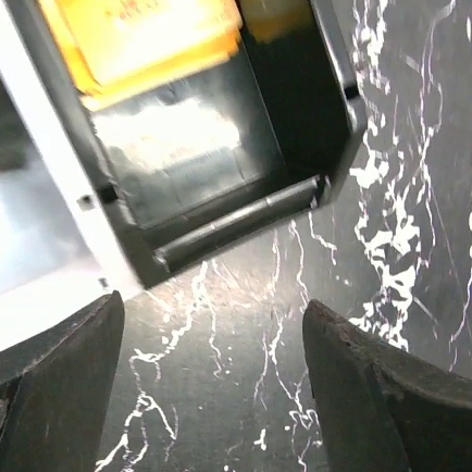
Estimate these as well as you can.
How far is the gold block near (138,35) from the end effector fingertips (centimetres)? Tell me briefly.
Measured at the fingertips, my distance to the gold block near (138,35) is 15.2 cm.
